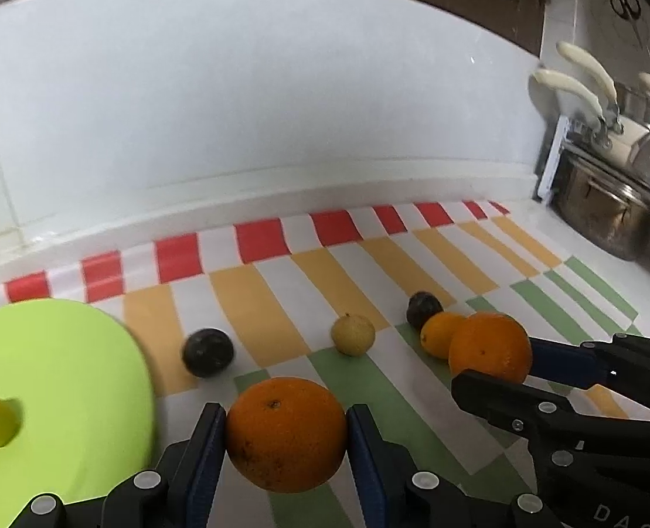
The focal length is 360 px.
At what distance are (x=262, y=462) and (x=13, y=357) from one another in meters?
0.207

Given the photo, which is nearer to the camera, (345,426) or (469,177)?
(345,426)

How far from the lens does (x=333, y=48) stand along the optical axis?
280 millimetres

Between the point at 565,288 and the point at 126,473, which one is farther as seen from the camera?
the point at 565,288

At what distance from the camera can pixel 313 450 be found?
95 mm

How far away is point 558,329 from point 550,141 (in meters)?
0.437

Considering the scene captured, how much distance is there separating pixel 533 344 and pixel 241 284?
0.204 metres

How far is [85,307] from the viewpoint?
199 mm

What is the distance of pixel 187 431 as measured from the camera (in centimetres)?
16.0

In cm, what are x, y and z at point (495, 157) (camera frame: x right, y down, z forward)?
(25.2, -16.4, 47.5)

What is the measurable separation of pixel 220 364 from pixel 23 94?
23.9cm

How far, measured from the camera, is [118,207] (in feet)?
0.837

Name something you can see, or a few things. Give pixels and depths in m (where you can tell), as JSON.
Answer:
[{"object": "green plate", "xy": [67, 368], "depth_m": 0.169}, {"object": "steel pot", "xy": [603, 217]}]

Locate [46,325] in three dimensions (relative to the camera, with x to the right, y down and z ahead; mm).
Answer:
(-186, 34, 186)

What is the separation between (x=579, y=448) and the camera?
0.084 meters

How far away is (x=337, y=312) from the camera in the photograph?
0.828 feet

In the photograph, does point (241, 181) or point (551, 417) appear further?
point (241, 181)

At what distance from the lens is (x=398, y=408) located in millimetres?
190
